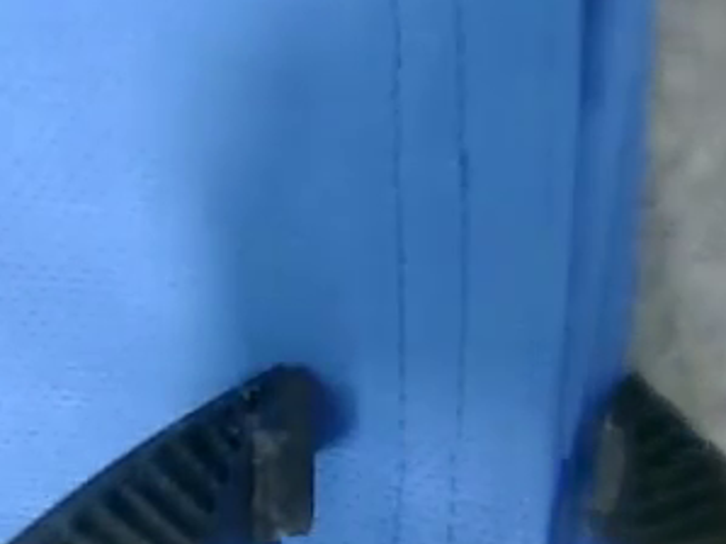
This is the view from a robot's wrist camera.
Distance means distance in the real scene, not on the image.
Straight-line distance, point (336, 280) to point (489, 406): 0.9 in.
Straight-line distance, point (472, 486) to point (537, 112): 1.8 in.
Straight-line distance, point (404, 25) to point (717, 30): 1.2 in.
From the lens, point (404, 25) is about 4.4 in away.
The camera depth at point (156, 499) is 4.2 in.
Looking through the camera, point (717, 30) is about 4.2 in away.
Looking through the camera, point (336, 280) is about 4.8 in away.
